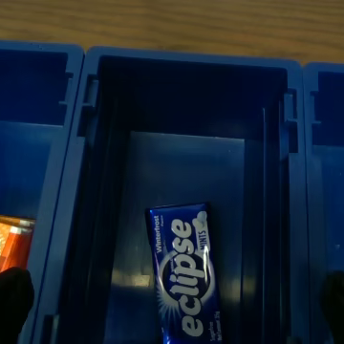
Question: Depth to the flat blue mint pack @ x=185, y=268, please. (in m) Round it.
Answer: 0.17 m.

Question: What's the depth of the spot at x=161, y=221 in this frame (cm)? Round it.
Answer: 17 cm.

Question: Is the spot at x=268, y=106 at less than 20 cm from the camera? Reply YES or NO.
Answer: YES.

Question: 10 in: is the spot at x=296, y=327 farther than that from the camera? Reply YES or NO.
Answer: NO.

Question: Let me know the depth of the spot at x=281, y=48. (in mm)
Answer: 239 mm.

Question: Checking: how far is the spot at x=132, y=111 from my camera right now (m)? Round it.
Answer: 0.19 m.

